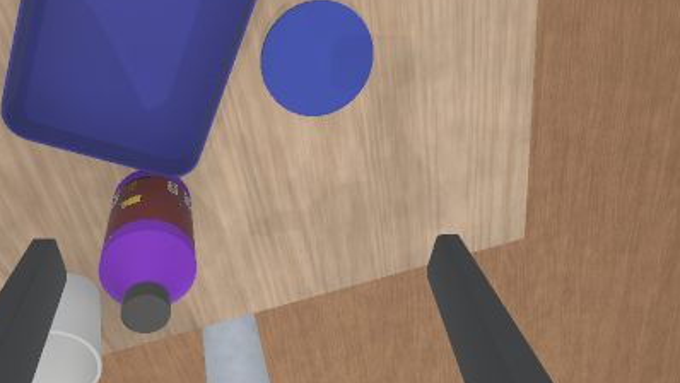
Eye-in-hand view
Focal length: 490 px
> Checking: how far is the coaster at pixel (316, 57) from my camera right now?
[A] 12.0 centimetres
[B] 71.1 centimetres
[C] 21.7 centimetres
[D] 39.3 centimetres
D
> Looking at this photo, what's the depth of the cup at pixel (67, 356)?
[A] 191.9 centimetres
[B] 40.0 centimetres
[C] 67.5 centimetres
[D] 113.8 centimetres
B
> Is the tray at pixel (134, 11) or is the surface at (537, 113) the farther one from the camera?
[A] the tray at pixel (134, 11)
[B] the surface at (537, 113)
B
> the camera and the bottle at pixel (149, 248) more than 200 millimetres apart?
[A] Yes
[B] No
A
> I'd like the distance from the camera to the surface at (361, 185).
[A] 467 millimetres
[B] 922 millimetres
A
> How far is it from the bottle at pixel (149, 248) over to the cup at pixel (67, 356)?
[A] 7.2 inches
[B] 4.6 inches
A
